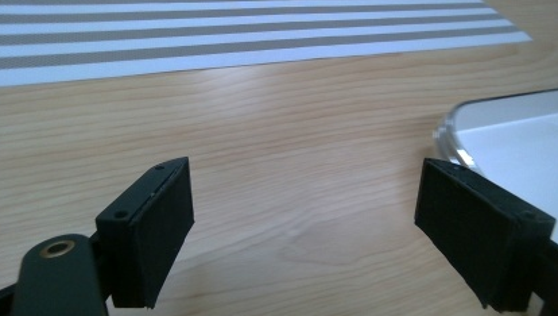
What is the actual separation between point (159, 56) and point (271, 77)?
2.99 inches

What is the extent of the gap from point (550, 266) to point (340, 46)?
0.20 meters

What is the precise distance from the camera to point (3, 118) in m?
0.15

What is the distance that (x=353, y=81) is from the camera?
0.690ft

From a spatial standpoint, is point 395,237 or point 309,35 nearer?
point 395,237

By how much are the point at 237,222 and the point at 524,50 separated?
0.32 meters

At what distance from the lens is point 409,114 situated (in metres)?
0.20

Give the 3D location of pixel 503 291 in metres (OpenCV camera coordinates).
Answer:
(0.053, 0.031, 0.068)

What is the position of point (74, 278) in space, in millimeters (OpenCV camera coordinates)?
(-37, 22, 53)

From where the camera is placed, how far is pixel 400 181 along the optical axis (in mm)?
167

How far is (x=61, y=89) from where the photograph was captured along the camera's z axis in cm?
16.7

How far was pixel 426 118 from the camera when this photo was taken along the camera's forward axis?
7.89 inches

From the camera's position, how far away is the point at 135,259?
63mm

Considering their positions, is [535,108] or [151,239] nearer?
[151,239]

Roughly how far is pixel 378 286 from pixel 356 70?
0.15 metres

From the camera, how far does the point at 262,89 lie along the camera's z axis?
0.19 meters

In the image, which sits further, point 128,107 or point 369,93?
point 369,93

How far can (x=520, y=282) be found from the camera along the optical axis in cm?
6.7

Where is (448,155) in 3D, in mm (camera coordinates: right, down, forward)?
(90, -1, 154)

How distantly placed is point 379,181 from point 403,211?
20mm

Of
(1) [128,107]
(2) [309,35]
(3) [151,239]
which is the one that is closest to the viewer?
(3) [151,239]

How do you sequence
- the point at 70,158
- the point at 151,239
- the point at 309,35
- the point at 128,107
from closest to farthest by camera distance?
the point at 151,239
the point at 70,158
the point at 128,107
the point at 309,35

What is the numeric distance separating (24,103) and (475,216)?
0.21 m
